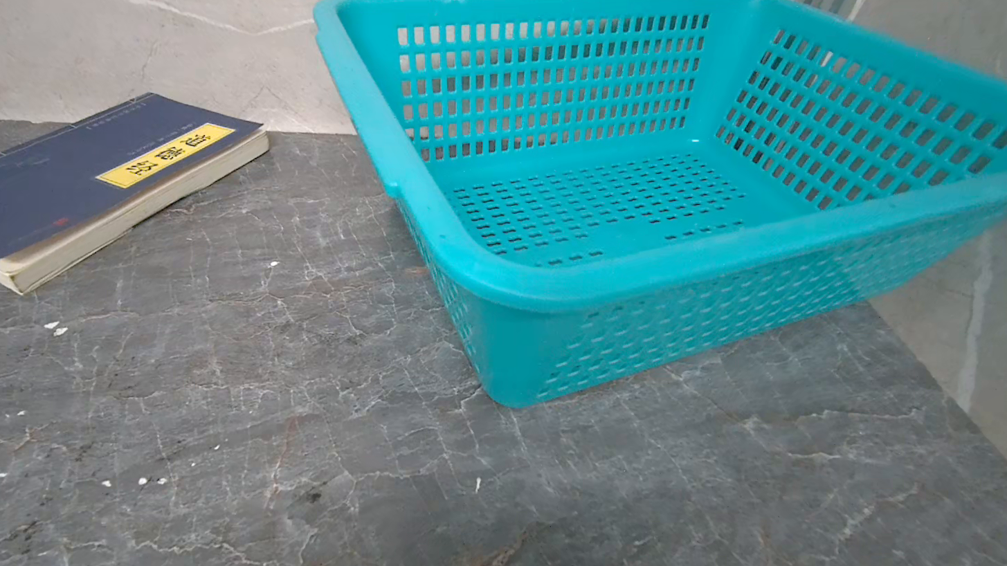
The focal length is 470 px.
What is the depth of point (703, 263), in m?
0.159
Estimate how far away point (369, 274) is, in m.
0.279
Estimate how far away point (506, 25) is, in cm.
32.2
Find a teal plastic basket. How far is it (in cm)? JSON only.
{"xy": [667, 168], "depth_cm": 38.4}
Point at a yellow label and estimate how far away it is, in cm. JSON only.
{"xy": [210, 133], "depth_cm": 34.3}
